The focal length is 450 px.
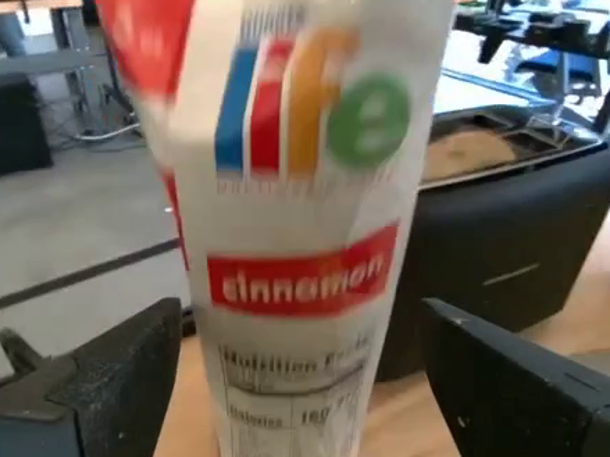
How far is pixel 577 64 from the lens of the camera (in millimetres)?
2668

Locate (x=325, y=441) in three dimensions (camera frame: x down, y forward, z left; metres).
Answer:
(0.053, 0.112, -0.005)

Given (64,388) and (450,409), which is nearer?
(64,388)

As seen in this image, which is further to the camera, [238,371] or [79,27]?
[79,27]

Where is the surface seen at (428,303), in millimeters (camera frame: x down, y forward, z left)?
(17, 107, -28)

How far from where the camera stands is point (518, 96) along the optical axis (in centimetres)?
328.3

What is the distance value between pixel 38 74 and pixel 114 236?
1285 millimetres

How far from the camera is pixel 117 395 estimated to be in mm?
68

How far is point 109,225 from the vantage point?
196.3cm

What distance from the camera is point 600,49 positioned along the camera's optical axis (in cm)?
177.5

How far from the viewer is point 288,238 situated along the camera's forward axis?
78mm

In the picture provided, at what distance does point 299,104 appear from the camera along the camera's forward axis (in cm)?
6.7

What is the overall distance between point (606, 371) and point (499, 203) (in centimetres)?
21.9

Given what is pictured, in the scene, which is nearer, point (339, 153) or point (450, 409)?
point (339, 153)

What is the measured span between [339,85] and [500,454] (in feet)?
0.219

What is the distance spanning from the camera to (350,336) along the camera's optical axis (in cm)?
9.5

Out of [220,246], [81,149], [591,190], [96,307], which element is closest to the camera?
[220,246]

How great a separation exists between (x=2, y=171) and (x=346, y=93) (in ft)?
9.050

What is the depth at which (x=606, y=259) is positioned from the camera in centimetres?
54.7

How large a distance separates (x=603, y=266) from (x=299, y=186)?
1.869 ft

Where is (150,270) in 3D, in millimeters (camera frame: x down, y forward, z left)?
(166, 1737, 616)

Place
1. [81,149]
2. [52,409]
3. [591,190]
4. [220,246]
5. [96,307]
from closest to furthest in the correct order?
[52,409]
[220,246]
[591,190]
[96,307]
[81,149]
